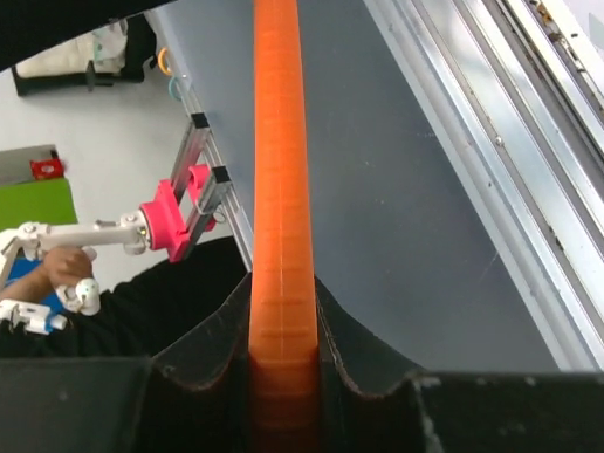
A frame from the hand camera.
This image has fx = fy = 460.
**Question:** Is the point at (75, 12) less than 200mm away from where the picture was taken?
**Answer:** yes

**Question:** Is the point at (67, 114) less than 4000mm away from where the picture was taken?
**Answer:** yes

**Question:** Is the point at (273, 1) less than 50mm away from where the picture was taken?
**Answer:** no

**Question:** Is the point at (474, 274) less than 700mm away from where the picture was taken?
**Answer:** yes

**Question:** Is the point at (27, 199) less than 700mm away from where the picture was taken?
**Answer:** no

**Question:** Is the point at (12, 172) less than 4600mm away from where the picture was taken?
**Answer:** yes

